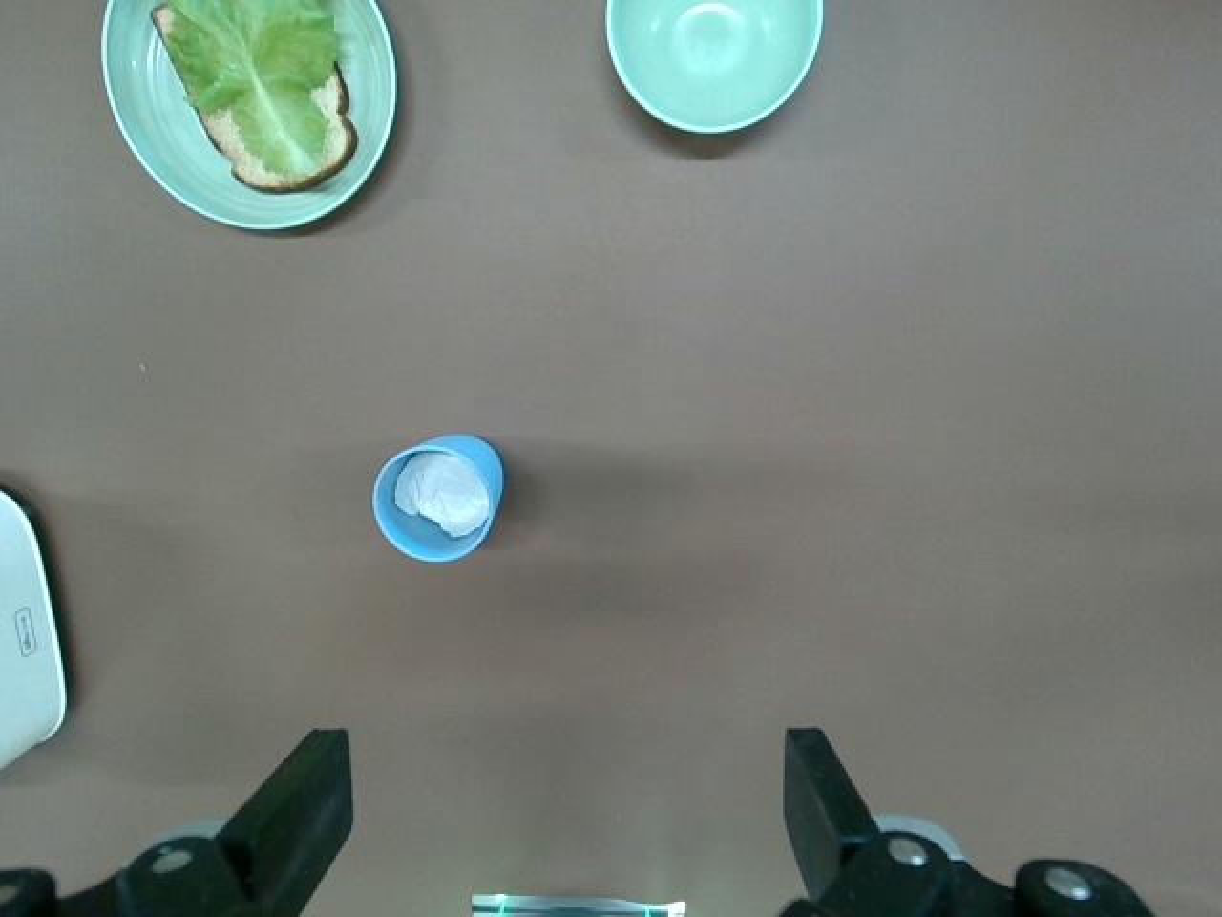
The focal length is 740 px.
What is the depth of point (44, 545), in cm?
60.5
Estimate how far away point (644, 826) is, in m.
0.656
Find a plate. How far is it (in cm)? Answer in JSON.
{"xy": [373, 86], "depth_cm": 51.4}
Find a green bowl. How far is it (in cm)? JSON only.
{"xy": [716, 58], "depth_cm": 50.3}
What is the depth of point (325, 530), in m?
0.598
